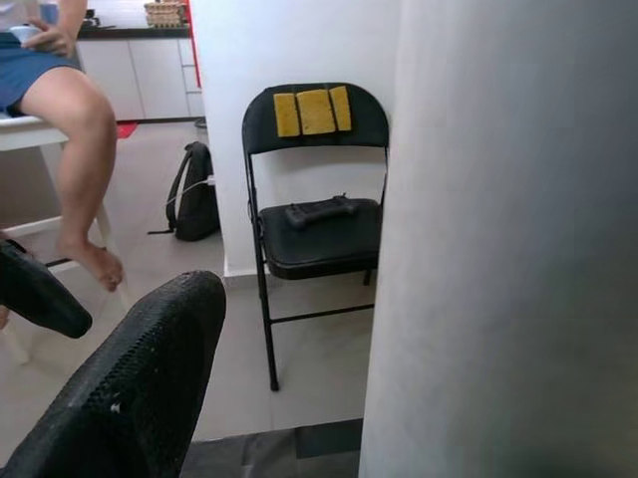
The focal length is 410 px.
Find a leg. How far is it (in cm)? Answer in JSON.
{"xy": [63, 97], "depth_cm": 87.2}
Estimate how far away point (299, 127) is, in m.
0.976
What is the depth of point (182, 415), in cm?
7.5
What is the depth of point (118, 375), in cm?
6.2
